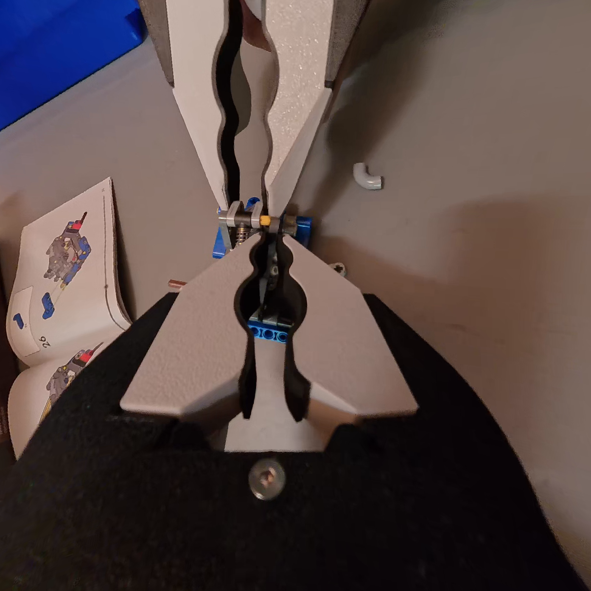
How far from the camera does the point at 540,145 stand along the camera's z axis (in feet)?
0.54

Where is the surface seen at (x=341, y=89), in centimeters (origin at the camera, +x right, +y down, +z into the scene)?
(3.0, -13.8, 19.6)

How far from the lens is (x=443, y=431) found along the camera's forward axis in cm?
6.6

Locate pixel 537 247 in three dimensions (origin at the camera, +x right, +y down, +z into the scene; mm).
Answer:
(117, -25, 159)

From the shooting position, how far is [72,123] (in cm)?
26.1

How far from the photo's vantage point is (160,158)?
0.23 meters

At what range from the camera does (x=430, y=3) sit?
7.38 inches

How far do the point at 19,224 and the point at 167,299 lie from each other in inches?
11.22

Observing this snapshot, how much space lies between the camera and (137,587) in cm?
4.1

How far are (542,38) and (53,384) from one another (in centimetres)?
36.6

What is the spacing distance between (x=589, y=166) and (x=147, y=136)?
287 mm

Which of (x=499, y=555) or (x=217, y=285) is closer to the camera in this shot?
(x=499, y=555)

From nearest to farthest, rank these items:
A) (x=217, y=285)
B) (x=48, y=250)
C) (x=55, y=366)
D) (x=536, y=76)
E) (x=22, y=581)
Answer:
(x=22, y=581) → (x=217, y=285) → (x=536, y=76) → (x=55, y=366) → (x=48, y=250)

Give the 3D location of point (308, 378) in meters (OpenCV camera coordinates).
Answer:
(0.002, 0.019, 0.073)

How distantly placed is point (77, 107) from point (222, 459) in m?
0.36

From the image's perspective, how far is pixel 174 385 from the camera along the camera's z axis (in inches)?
2.71

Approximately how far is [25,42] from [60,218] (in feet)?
0.48

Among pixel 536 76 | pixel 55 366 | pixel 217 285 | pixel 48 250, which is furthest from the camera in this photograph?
pixel 48 250

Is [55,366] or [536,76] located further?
[55,366]

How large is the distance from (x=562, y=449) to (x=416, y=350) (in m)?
0.12

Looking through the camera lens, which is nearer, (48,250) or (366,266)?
(366,266)

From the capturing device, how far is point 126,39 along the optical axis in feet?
0.79

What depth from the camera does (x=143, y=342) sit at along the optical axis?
78 mm
